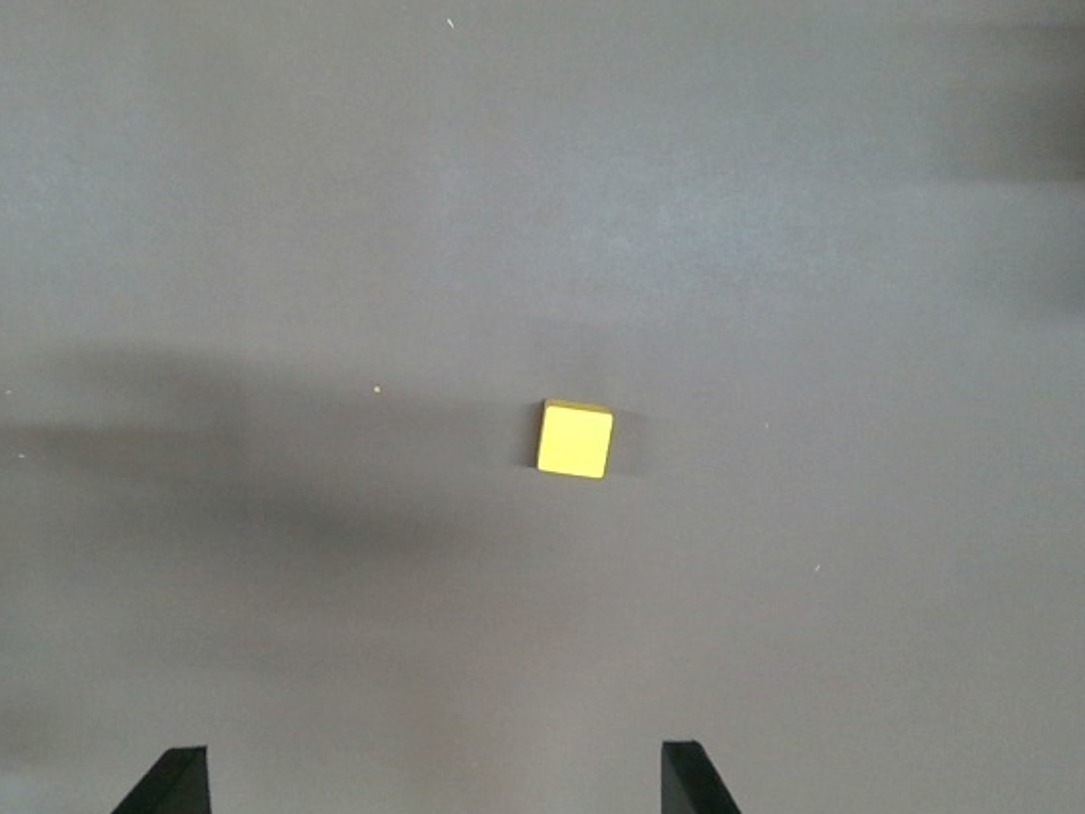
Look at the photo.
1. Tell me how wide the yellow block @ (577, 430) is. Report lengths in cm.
5.1 cm
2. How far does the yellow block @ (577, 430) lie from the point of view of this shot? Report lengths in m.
0.570 m
